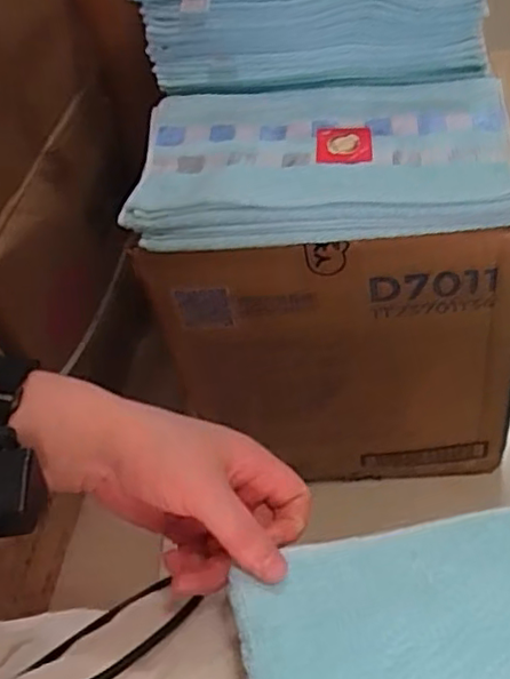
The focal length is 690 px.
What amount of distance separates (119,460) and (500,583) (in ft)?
0.643

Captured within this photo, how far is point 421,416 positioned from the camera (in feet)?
2.574

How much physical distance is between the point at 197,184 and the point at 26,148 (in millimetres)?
345

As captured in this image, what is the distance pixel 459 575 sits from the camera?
353mm

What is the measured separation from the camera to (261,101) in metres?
0.676

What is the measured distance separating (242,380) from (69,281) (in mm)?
219

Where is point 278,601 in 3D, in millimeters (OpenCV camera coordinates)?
(13, 124, 351)

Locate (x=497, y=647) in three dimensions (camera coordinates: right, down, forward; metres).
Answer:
(0.112, 0.139, 0.327)

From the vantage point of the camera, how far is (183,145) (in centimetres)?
65.5

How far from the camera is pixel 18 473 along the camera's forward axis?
1.084 ft

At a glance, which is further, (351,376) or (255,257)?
(351,376)

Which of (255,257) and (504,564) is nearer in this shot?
(504,564)

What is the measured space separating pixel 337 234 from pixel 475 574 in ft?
1.014

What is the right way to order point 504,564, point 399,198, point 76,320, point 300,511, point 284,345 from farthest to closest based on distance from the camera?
point 76,320 → point 284,345 → point 399,198 → point 300,511 → point 504,564

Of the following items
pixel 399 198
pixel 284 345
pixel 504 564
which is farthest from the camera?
pixel 284 345

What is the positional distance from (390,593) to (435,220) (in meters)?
0.314

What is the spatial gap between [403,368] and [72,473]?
42.8 centimetres

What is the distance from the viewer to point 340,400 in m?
0.779

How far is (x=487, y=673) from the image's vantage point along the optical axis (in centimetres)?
32.1

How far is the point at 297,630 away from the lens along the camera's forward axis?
0.340 m

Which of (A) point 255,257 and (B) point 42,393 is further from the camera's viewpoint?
(A) point 255,257

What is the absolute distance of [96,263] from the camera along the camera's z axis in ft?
2.644

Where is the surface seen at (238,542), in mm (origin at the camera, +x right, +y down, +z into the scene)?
(-7, 98, 360)
